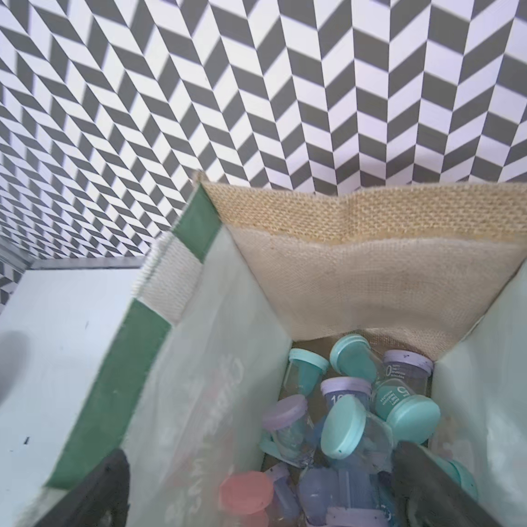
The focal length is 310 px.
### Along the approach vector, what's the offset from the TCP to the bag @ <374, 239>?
3.6 in

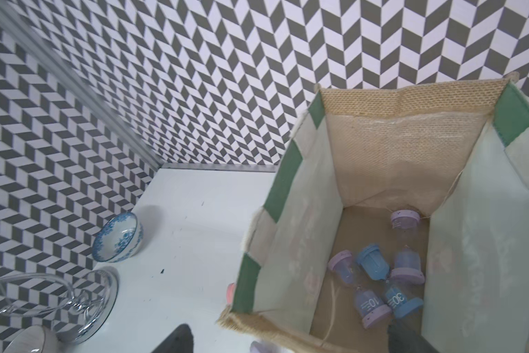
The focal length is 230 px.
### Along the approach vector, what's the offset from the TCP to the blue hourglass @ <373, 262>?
7.4 in

